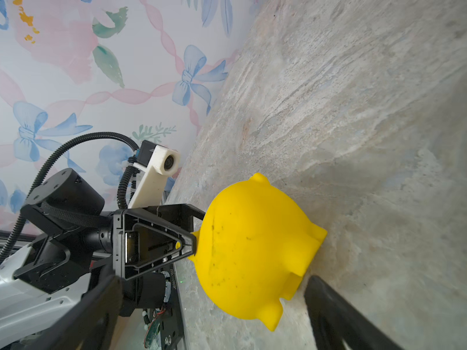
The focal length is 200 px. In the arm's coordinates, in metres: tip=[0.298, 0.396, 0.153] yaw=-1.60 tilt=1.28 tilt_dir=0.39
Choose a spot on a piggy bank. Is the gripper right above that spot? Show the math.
Piggy bank: pixel (259, 241)
Spot straight below the gripper: (350, 301)
Gap right in the picture ~ -0.013 m
Gap up in the picture ~ 0.033 m
Picture right, in the arm's axes = (cos(yaw), sin(yaw)) = (cos(-1.60), sin(-1.60)) = (-0.029, -1.000)
Picture up, in the arm's axes = (-sin(yaw), cos(yaw)) = (1.000, -0.029)
Move = gap right * picture right + gap up * picture up = -0.013 * (-0.029, -1.000) + 0.033 * (1.000, -0.029) = (0.033, 0.012) m
Goal = tip + move = (0.298, 0.396) + (0.033, 0.012) = (0.331, 0.408) m
Length of the move = sqrt(0.033**2 + 0.012**2) = 0.035 m
Lined up (within 0.02 m)? 0.035 >= 0.02, so no
